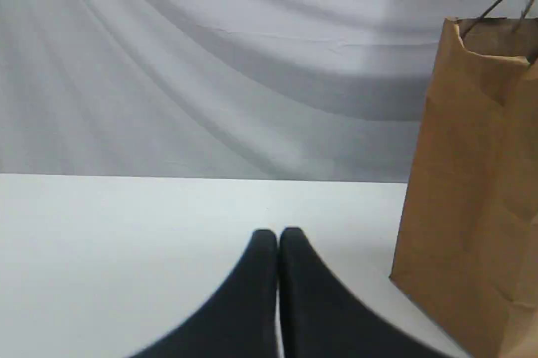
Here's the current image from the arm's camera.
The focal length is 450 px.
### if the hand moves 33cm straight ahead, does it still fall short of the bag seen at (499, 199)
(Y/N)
N

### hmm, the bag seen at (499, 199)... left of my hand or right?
right

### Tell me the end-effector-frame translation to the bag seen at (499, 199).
right 16.5cm, down 7.3cm, forward 18.8cm

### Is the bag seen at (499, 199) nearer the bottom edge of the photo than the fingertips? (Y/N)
N

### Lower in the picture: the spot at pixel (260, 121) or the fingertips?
the fingertips

